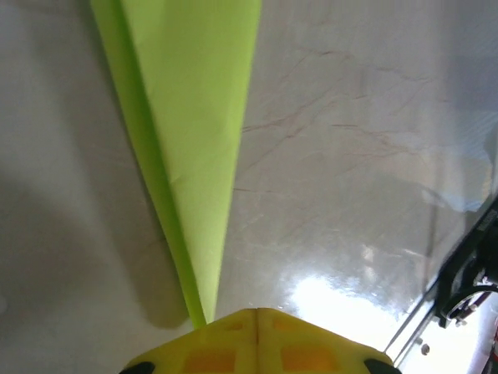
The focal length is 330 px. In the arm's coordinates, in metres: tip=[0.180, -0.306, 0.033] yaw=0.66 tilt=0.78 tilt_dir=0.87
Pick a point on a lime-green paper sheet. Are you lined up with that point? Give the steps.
Lime-green paper sheet: pixel (180, 54)
Going straight down, the gripper lands at: (222, 302)
Error right in the image: about -0.012 m
Error up in the image: about 0.070 m
Image right, in the arm's axes = (cos(yaw), sin(yaw)) = (cos(0.66), sin(0.66)) = (0.790, 0.613)
Image up, in the arm's axes = (-sin(yaw), cos(yaw)) = (-0.613, 0.790)
Move = error right * image right + error up * image up = -0.012 * (0.790, 0.613) + 0.070 * (-0.613, 0.790) = (-0.052, 0.048) m
Target = tip + move = (0.180, -0.306) + (-0.052, 0.048) = (0.128, -0.258) m
Distance to move = sqrt((-0.052)^2 + 0.048^2) = 0.071 m
Lined up (within 0.02 m)? 0.071 >= 0.02, so no
